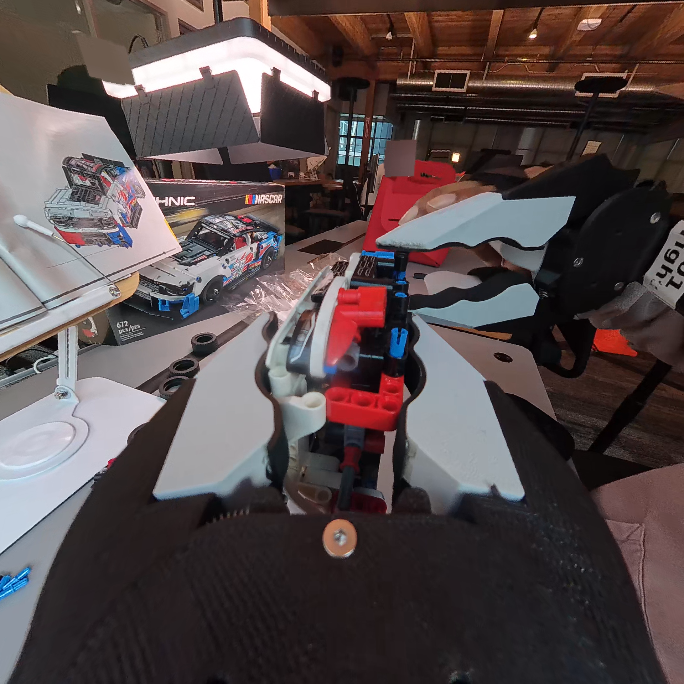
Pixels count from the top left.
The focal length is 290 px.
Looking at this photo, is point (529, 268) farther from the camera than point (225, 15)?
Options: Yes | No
No
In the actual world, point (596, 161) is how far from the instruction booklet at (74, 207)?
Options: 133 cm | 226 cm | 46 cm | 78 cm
46 cm
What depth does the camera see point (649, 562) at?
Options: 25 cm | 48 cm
25 cm
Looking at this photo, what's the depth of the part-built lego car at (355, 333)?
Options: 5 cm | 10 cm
10 cm
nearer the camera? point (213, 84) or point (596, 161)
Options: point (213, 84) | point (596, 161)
point (596, 161)
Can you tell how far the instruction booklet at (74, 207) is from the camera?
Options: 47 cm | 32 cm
32 cm
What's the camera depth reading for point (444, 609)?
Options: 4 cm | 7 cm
4 cm
